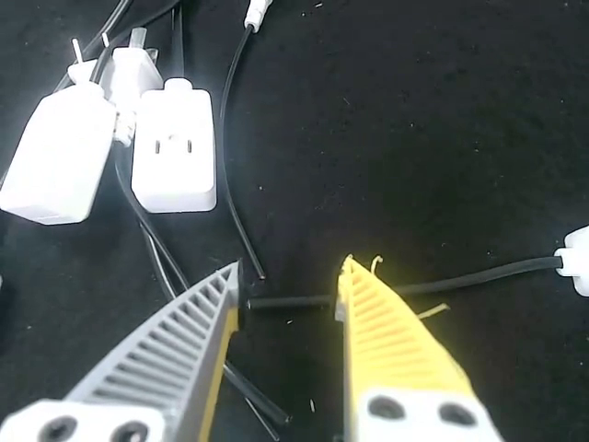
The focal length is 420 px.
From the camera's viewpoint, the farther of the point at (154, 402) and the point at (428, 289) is the point at (428, 289).
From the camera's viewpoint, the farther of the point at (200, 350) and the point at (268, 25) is the point at (268, 25).
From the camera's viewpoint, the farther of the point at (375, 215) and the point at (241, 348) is the point at (375, 215).
